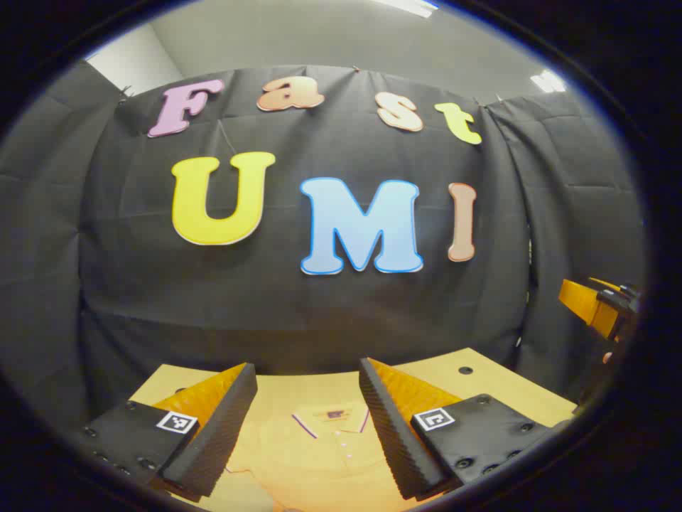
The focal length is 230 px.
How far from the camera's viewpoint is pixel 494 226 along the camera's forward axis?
81.0 cm

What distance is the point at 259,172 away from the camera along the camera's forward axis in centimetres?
65.3

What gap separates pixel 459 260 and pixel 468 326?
321 mm

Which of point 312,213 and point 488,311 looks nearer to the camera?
point 312,213

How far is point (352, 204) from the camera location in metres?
0.696

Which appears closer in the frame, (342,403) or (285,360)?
(342,403)

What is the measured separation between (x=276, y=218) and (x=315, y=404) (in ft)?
2.120

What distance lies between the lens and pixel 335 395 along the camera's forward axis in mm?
573

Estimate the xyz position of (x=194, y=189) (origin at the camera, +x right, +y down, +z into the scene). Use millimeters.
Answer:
(-478, -259, 612)

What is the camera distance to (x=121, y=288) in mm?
549

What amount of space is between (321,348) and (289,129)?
33.68 inches

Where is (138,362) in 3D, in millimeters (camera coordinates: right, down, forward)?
(-797, 497, 543)

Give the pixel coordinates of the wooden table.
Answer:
(491, 387)

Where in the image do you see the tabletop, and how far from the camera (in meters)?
(464, 370), 0.654 meters

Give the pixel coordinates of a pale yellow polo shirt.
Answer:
[314, 455]

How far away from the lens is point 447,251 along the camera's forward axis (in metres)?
0.775

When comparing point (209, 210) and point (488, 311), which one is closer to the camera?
point (209, 210)

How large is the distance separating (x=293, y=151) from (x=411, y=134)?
1.534 ft

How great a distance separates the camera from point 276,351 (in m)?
0.666

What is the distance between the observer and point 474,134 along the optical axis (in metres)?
0.761
